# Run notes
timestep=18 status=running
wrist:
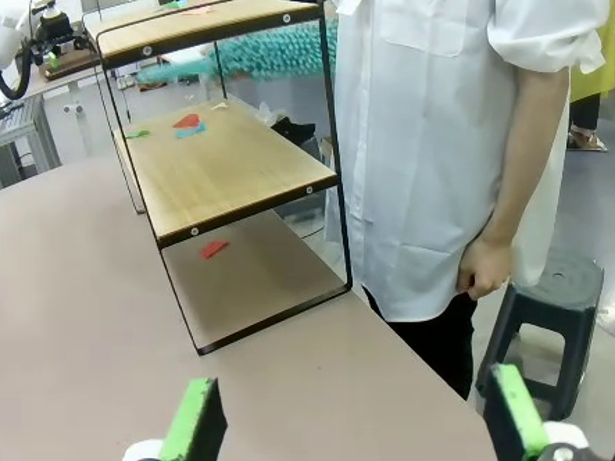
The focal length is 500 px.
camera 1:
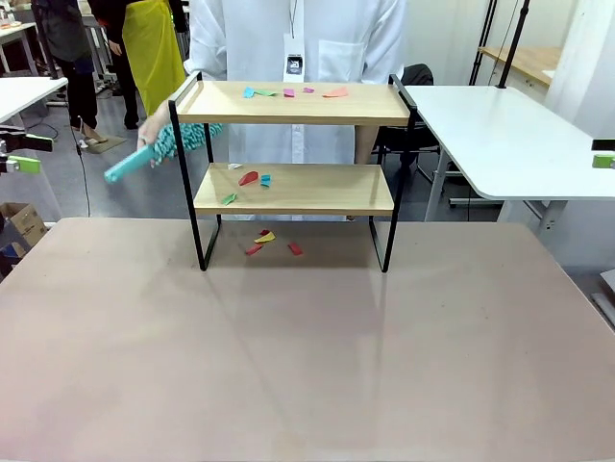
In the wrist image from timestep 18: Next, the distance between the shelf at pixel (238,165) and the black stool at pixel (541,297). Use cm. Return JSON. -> {"value_cm": 92.6}
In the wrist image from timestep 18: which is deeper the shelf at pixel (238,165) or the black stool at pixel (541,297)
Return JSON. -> {"value": "black stool"}
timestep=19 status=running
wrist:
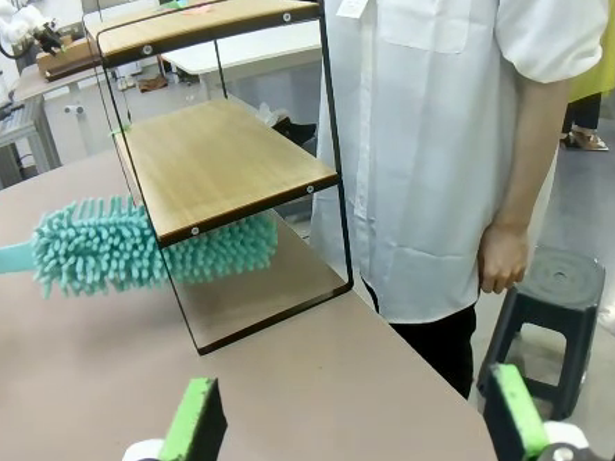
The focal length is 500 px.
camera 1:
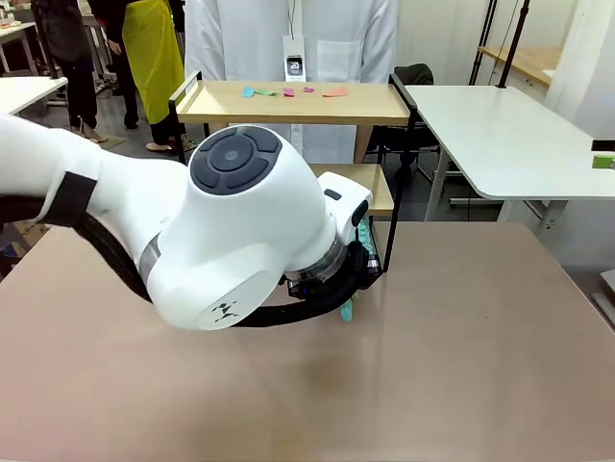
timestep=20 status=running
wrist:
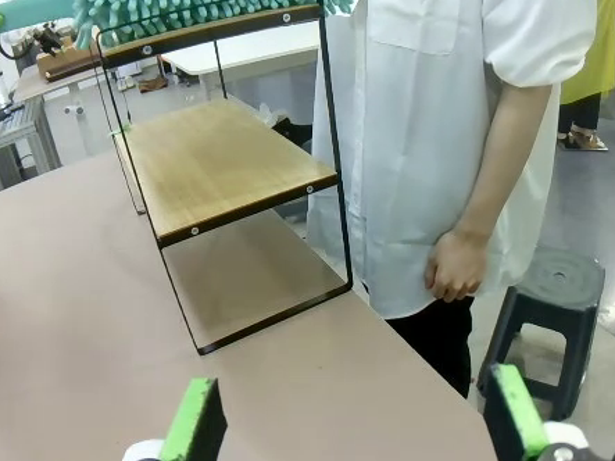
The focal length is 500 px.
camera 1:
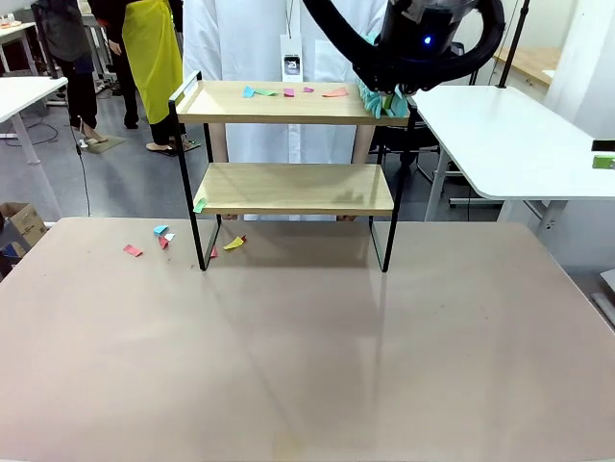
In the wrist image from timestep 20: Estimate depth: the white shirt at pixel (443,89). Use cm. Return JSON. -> {"value_cm": 60.2}
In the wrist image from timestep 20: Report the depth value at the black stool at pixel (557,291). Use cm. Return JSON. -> {"value_cm": 117.6}
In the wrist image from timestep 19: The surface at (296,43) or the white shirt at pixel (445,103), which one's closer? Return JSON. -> {"value": "white shirt at pixel (445,103)"}
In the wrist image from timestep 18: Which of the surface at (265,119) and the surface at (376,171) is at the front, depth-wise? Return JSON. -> {"value": "surface at (376,171)"}
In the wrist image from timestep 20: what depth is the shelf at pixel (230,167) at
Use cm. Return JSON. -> {"value_cm": 58.7}
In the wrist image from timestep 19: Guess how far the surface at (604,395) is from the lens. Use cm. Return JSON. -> {"value_cm": 126.4}
